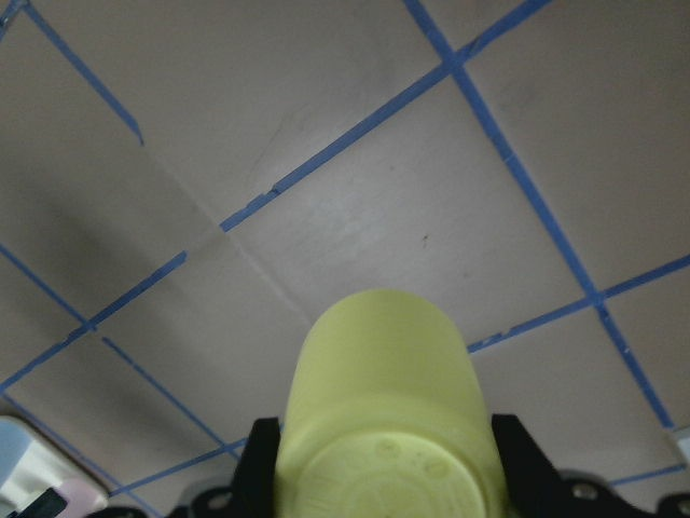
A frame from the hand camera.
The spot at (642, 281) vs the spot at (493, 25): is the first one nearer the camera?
no
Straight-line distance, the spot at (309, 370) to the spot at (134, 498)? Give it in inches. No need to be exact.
31 in or so.
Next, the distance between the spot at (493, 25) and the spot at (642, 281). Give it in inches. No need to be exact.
10 in or so.
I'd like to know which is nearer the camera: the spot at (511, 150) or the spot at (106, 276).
Pretty sure it's the spot at (511, 150).
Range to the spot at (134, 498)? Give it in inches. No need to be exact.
31 in or so.
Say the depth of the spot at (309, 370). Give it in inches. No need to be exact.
Roughly 6 in from the viewpoint.
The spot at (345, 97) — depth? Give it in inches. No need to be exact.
Its depth is about 15 in.
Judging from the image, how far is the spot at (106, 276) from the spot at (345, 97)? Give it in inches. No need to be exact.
About 13 in.
